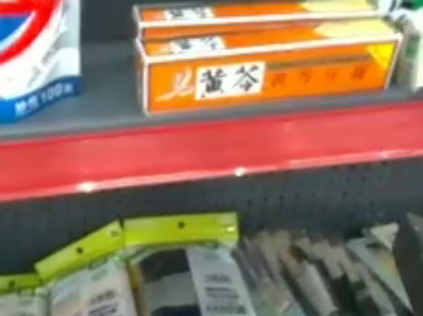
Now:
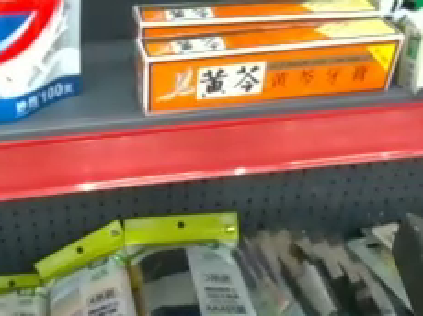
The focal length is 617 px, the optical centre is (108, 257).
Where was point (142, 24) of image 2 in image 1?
[141, 25]
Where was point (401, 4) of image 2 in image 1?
[400, 4]
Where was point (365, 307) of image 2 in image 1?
[364, 307]
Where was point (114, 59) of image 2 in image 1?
[114, 60]
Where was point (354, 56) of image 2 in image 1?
[352, 55]
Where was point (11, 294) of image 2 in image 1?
[12, 295]
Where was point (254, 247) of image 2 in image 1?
[254, 247]
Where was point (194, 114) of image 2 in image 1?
[193, 114]
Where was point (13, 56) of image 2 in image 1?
[13, 56]
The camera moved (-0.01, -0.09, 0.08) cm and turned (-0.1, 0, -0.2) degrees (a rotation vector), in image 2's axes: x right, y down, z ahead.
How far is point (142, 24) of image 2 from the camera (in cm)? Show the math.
Match in image 1: (141, 25)
Lens distortion: small
Without the rotation = (141, 25) rotated by (0.1, 0, 0.2) degrees = (142, 24)
Disparity in x = 142 - 142 = 0 px, too small to triangulate
Depth ≈ 45.0 cm
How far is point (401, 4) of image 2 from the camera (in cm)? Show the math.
Match in image 1: (400, 4)
Lens distortion: small
Without the rotation = (400, 4) rotated by (0.1, 0, 0.2) degrees = (401, 4)
Disparity in x = 401 - 401 = 0 px, too small to triangulate
Depth ≈ 47.0 cm
